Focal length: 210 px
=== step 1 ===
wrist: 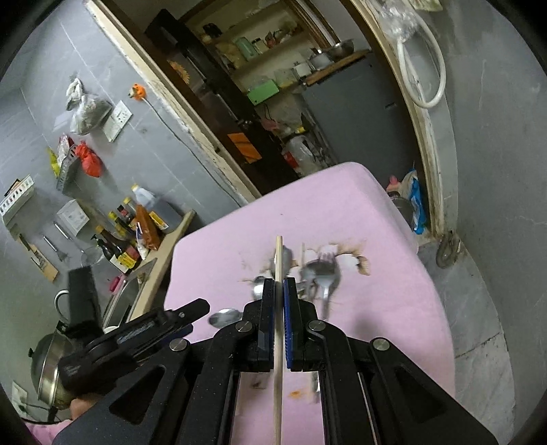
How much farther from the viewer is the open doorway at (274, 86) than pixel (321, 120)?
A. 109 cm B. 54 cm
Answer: B.
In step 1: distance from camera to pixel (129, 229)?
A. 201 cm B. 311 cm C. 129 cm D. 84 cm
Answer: D.
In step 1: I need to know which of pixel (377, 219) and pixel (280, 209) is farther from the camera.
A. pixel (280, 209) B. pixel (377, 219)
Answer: A.
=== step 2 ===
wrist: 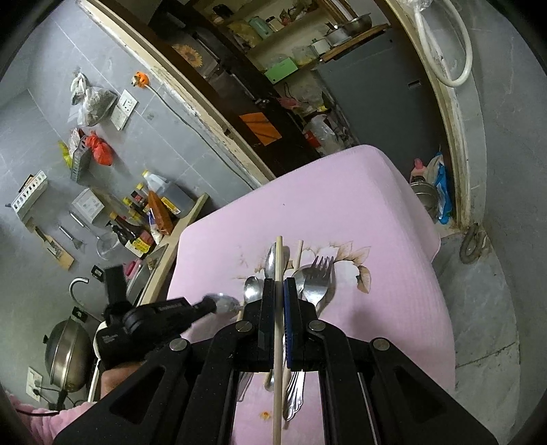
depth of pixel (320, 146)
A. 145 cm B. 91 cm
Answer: A.
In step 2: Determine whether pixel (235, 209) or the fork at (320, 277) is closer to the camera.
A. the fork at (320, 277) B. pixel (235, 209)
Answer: A.
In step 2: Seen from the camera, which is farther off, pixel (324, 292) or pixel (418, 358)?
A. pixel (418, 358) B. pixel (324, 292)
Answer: B.
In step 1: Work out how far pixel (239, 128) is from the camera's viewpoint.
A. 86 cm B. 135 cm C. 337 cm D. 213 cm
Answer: B.
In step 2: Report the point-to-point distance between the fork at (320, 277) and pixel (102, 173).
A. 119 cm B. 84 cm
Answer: A.
